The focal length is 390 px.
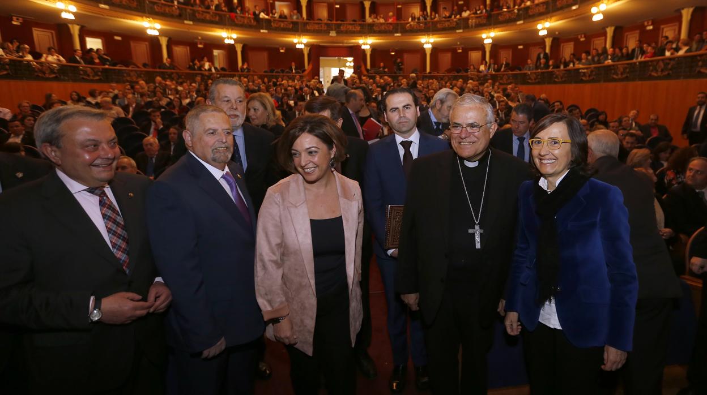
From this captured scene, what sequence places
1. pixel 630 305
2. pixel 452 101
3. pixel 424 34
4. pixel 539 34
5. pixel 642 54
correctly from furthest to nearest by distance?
pixel 424 34 > pixel 539 34 > pixel 642 54 > pixel 452 101 > pixel 630 305

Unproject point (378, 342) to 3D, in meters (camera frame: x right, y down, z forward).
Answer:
(0.23, 1.34, 3.56)

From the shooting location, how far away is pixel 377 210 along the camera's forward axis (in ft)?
9.40

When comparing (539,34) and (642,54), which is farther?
(539,34)

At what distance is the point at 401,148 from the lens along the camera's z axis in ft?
9.61

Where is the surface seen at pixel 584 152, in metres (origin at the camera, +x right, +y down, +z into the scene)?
(1.14, -0.22, 1.90)

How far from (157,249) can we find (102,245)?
24 cm

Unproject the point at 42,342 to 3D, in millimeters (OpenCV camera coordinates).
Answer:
(-1411, 660, 1754)

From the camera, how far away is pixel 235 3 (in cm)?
2473

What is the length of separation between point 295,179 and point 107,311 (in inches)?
42.9

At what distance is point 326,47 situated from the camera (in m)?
29.7

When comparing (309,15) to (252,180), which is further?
(309,15)

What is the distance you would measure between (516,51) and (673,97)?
56.2ft

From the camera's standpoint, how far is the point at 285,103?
13.9m

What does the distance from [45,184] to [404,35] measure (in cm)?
2981

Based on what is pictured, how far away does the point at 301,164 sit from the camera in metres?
2.09

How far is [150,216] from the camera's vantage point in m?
1.95

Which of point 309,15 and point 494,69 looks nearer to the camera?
point 494,69

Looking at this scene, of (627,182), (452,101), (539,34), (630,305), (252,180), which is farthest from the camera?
(539,34)

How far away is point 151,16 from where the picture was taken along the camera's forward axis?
19.7 metres

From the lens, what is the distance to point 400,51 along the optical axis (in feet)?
103

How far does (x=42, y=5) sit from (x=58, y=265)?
19.3 metres

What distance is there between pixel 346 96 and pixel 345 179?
2.64m
